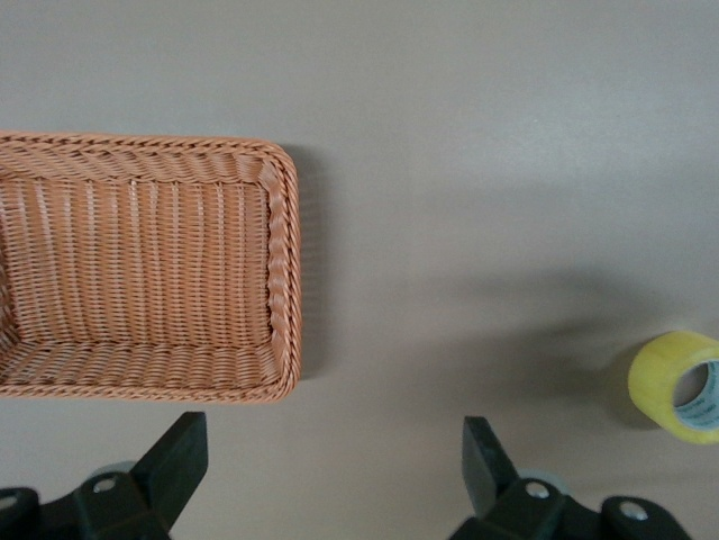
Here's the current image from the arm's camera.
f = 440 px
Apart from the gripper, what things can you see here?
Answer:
wicker basket, roll of tape
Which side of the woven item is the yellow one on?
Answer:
The yellow one is to the right of the woven item.
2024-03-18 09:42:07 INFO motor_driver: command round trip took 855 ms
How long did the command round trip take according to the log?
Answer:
The command round trip took 855 ms.
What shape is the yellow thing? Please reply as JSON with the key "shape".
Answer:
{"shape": "ring"}
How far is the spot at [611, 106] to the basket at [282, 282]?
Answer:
Estimated: 37.6 centimeters.
